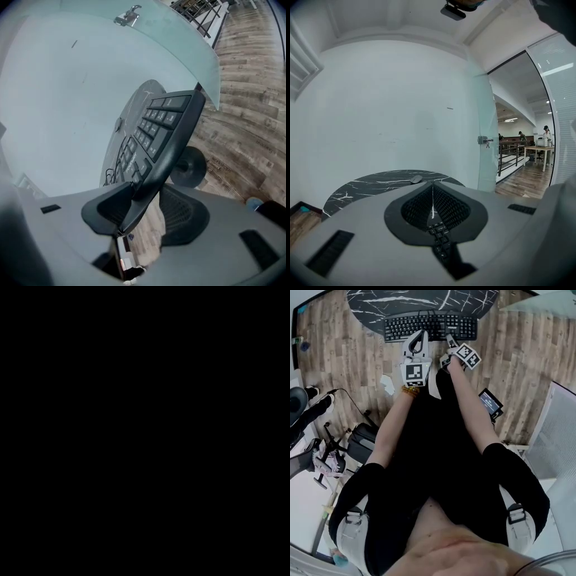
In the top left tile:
<question>Need the closer of the spot at [90, 133] and the spot at [222, 124] to the camera. Answer in a sentence.</question>
<answer>When the spot at [90, 133] and the spot at [222, 124] are compared by distance to the camera, the closer is the spot at [222, 124].</answer>
<question>What depth does the camera see the spot at [112, 117] at? Answer in a sentence.</question>
<answer>The spot at [112, 117] lies at roughly 76.0 centimeters from the camera.</answer>
<question>How far would I have to move to get from the spot at [92, 87] to the spot at [222, 124] in a straight line? Answer in a sentence.</question>
<answer>The Euclidean distance from the spot at [92, 87] to the spot at [222, 124] measures 119.5 centimeters.</answer>
<question>Is the spot at [214, 168] more remote from the camera than the spot at [180, 172]? Yes or no?</question>
<answer>No.</answer>
<question>dist the spot at [180, 172] to the spot at [112, 117]? Answer in a sentence.</question>
<answer>Measured in 3D, the distance from the spot at [180, 172] to the spot at [112, 117] is 86.0 centimeters.</answer>
<question>How far is the spot at [92, 87] from where the picture was taken? Tell me briefly.</question>
<answer>The depth of the spot at [92, 87] is 58.4 centimeters.</answer>
